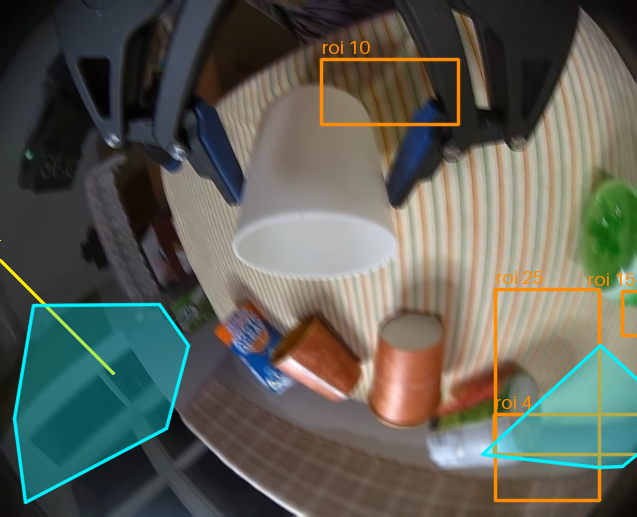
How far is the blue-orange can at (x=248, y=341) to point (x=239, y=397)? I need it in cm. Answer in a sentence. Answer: I'd say 21.7 cm.
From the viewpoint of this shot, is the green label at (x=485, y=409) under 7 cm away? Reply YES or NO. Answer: NO
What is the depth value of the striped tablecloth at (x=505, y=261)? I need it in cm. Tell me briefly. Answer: Estimated at 13.1 cm.
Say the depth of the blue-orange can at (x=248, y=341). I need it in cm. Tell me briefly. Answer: 29.7 cm.
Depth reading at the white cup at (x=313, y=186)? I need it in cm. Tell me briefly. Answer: 8.3 cm.
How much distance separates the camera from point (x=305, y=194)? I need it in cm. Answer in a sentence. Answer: It's 8.2 cm away.
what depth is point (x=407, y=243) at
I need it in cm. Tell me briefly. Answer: 17.1 cm or so.
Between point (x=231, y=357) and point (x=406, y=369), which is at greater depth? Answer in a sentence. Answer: I'd go with point (x=231, y=357).
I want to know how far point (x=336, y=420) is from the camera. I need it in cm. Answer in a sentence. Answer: It's about 33.5 cm away.
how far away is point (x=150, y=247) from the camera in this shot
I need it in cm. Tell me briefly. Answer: Maybe 77.8 cm.
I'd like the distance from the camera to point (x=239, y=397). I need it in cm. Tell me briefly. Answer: Looks like 42.1 cm.
